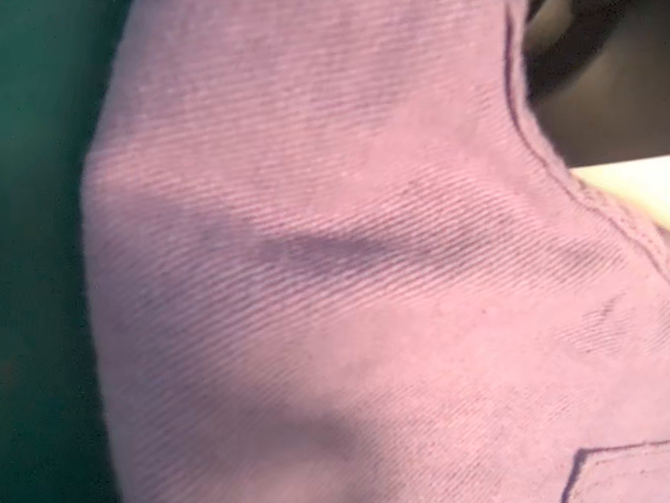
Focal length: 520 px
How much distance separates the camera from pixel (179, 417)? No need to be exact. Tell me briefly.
That's 3 inches.

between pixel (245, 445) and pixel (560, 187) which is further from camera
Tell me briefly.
Farther: pixel (560, 187)

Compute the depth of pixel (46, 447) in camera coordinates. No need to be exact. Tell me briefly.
Looks like 3 inches.

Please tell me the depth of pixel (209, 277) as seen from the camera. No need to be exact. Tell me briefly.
It's roughly 3 inches from the lens.

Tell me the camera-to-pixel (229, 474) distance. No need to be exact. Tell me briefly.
3 inches from the camera.

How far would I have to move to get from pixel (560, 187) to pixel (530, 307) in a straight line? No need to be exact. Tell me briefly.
Straight line: 1 inch.

